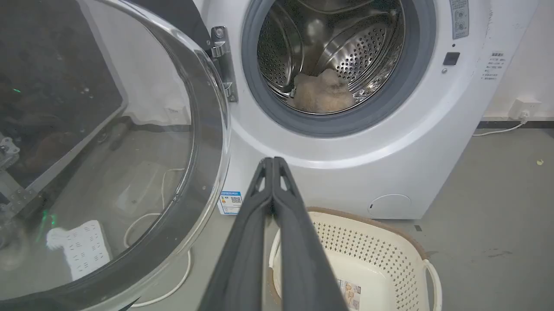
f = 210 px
(1) Tell me the distance between the camera and the spot at pixel (320, 118).
Solution: 503 mm
(2) Does the spot at pixel (504, 224) fall at a range of less than 400 mm from the camera? Reply YES or NO.
Solution: NO
(3) Report the depth value at the spot at pixel (172, 296).
Solution: 522 mm
